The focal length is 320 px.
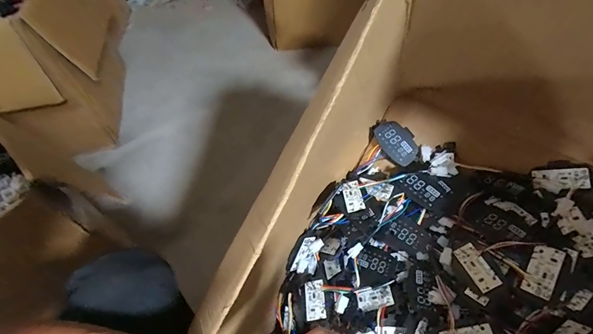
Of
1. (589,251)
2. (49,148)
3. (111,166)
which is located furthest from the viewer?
(111,166)

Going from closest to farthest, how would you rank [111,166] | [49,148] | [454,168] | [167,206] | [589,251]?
[589,251]
[454,168]
[49,148]
[111,166]
[167,206]

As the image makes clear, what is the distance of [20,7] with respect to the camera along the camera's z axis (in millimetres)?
876

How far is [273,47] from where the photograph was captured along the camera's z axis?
134.2 cm

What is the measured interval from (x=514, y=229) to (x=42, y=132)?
118.1 cm

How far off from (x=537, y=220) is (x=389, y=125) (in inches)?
12.66

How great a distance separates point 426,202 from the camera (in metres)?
0.636

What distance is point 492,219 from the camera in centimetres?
60.0

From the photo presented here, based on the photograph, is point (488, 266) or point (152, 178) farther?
point (152, 178)

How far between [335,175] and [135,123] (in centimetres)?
79.7

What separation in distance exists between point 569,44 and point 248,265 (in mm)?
514

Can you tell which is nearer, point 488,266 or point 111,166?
point 488,266

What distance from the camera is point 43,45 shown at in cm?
78.9

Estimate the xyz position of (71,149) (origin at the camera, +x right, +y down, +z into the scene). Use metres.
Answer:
(-0.702, -0.055, 0.985)

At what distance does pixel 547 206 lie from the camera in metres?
0.585

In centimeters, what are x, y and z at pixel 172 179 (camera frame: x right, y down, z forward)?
(-47.6, 4.6, 121.2)

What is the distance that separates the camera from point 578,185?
1.934 ft

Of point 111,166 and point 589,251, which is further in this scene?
point 111,166

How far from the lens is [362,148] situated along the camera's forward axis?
2.412 ft

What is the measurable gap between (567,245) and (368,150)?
1.270 feet

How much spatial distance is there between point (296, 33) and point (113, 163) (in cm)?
85.7

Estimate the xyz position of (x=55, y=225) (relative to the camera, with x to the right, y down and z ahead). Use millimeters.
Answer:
(-407, 98, 533)

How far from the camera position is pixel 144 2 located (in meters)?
1.785
